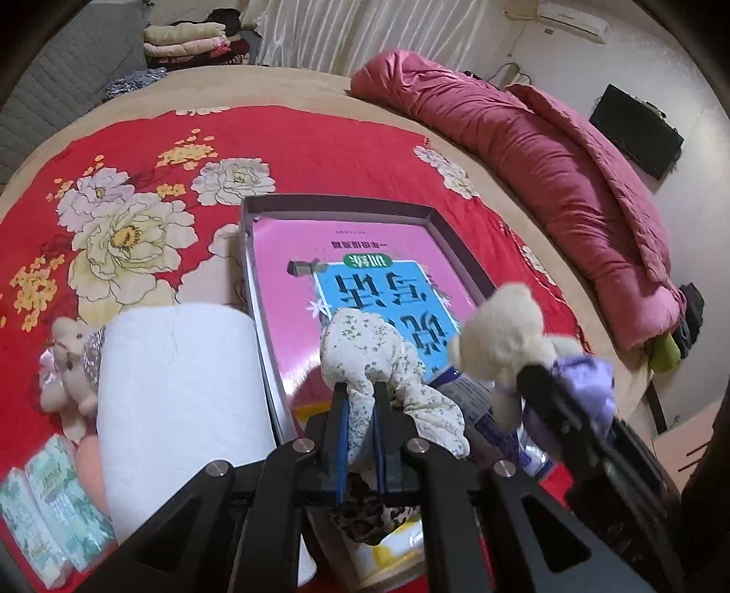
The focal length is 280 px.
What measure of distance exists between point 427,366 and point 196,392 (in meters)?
0.169

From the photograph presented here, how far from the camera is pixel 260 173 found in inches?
12.38

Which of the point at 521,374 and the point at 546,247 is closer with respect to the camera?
the point at 521,374

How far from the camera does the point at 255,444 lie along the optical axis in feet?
0.314

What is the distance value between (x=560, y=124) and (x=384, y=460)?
2.786 feet

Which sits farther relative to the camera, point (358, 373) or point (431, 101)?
point (431, 101)

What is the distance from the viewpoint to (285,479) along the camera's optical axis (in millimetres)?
64

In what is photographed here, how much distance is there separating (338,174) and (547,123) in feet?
2.170

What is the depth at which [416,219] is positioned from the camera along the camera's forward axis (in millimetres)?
323

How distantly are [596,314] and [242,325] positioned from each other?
588 millimetres

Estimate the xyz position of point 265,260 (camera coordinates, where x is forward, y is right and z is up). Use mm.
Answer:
(223, -82, 49)

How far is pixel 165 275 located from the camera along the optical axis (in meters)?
0.192

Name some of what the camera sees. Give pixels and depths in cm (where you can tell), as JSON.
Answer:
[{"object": "red floral blanket", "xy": [320, 146], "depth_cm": 39.8}, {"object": "white paper roll", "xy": [178, 397], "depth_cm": 8.6}, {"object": "small pink plush", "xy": [66, 365]}, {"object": "shallow dark-rimmed box", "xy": [450, 237], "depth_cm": 30.7}, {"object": "cream teddy bear", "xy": [507, 333], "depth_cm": 13.3}, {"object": "floral fabric toy", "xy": [365, 356], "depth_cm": 12.5}]

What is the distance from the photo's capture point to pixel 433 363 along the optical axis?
0.219m

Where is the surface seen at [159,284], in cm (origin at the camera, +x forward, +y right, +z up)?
(18.5, -16.6, 2.7)

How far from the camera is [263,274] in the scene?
0.215 metres

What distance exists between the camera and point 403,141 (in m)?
0.529
